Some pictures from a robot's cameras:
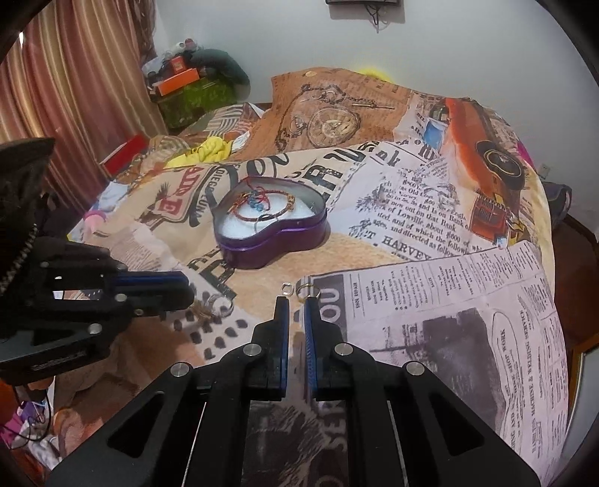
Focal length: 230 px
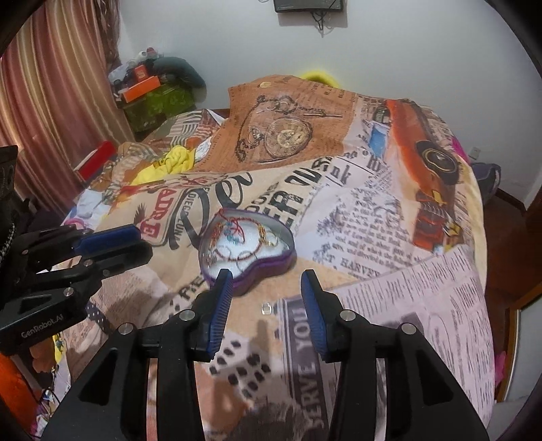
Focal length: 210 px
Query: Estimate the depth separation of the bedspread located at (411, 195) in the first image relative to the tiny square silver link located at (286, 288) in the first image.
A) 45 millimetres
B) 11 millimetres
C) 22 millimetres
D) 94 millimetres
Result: A
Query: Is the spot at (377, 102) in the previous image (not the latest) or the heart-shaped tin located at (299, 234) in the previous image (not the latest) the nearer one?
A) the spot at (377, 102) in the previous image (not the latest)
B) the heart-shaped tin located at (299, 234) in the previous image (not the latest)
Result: B
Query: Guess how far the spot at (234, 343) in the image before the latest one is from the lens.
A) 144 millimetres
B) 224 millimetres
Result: A
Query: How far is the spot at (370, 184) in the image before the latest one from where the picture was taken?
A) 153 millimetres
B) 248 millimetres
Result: B
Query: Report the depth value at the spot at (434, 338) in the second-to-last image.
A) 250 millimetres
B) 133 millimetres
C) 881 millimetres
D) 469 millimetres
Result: B
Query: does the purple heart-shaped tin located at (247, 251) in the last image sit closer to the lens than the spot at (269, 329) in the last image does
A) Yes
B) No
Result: B
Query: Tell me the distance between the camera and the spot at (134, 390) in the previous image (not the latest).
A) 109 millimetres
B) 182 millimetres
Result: A
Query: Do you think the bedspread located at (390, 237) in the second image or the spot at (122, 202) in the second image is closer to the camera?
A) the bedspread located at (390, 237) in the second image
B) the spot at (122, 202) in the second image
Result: A
